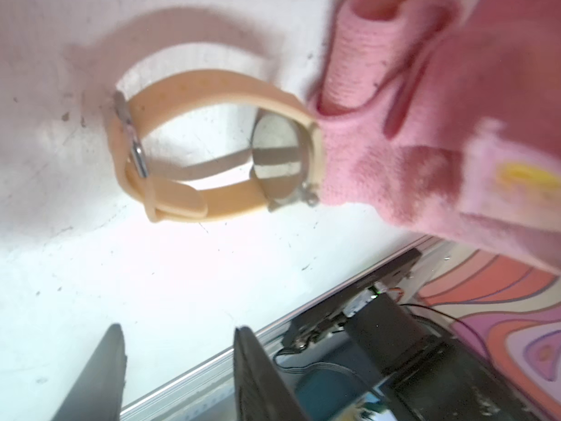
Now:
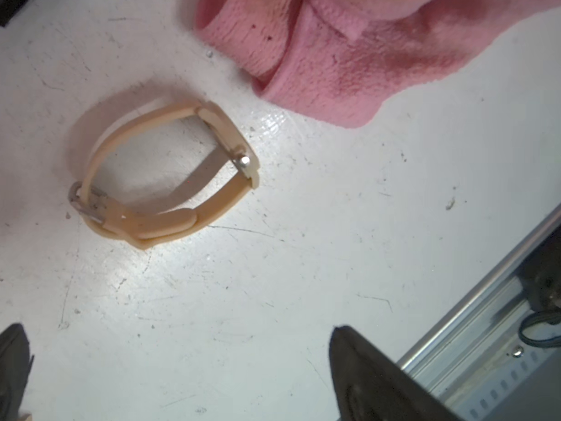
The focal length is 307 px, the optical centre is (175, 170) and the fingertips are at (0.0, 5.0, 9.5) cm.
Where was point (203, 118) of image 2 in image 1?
[313, 138]
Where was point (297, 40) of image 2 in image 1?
[375, 106]
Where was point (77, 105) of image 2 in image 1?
out of view
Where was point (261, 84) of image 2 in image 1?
[321, 110]
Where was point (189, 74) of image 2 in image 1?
[287, 58]
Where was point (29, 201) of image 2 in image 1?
[32, 61]
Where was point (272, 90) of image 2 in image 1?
[331, 124]
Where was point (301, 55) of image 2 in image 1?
[368, 120]
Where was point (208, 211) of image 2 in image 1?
[218, 209]
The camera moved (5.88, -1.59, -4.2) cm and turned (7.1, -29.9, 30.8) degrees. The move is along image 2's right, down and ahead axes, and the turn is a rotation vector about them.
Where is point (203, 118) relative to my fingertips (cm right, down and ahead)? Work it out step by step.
Same point in image 1: (313, 138)
Lens distortion: small
Corrected for the turn = (313, 138) rotated by (-7.1, 29.9, -30.8) degrees = (525, 17)
Shift in x = 525 - 203 = 322 px
Pixels from centre = 525 - 175 = 350 px
Depth = (focal length * move right - pixels from centre * move ahead) / shift = (307 * 5.88 - 350 * (-4.2)) / 322 = (1805.16 - (-1470)) / 322 = 3275.16 / 322 = 10.2 cm
Right of the camera = (x - centre x) * depth / focal length = (203 - 175) * 10.2 / 307 = 0.9 cm
Down from the camera = (y - centre y) * depth / focal length = (118 - 170) * 10.2 / 307 = -1.7 cm
From the fingertips = (right, down, depth) - fingertips = (0.9, -1.7, 10.2) - (0.0, 5.0, 9.5) = (0.9, -6.7, 0.7) cm
Would the fingertips close on that exact spot? no
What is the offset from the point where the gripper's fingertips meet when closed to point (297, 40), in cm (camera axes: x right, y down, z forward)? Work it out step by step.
Same point in image 1: (375, 106)
Lens distortion: small
Corrected for the turn = (375, 106) rotated by (-7.1, 29.9, -30.8) degrees = (609, -93)
Shift in x = 609 - 297 = 312 px
Pixels from centre = 609 - 175 = 434 px
Depth = (focal length * move right - pixels from centre * move ahead) / shift = (307 * 5.88 - 434 * (-4.2)) / 312 = (1805.16 - (-1822.8)) / 312 = 3627.96 / 312 = 11.6 cm
Right of the camera: about 4.6 cm
Down from the camera: about -4.6 cm
From the fingertips = (right, down, depth) - fingertips = (4.6, -4.6, 11.6) - (0.0, 5.0, 9.5) = (4.6, -9.6, 2.1) cm
Would the fingertips close on that exact spot? no
